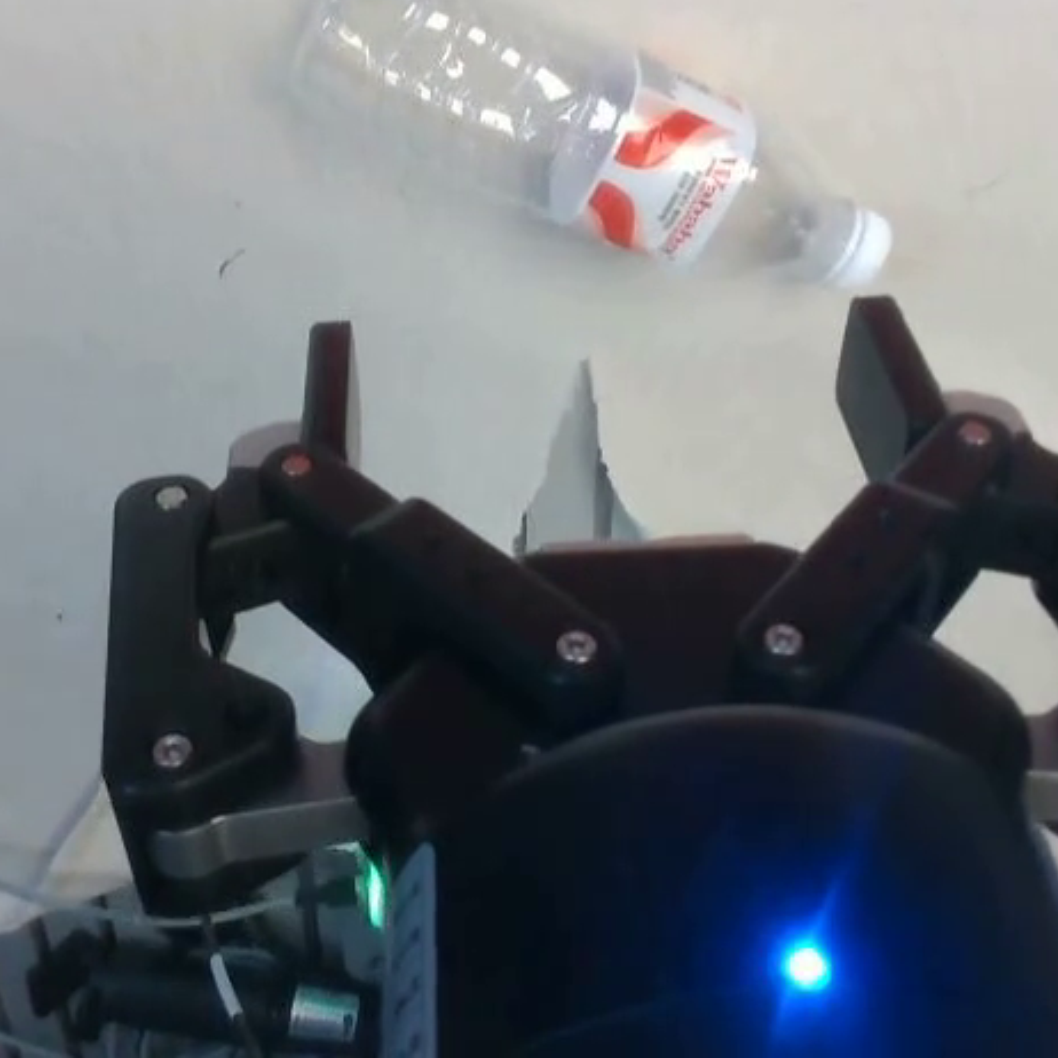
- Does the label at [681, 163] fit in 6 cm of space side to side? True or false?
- true
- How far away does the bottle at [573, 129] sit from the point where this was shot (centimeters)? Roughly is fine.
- 49 cm
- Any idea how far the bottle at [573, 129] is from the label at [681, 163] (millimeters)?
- 39 mm
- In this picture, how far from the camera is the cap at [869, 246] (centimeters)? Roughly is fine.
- 52 cm
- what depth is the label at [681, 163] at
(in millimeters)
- 481 mm
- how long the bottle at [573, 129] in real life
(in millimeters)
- 228 mm
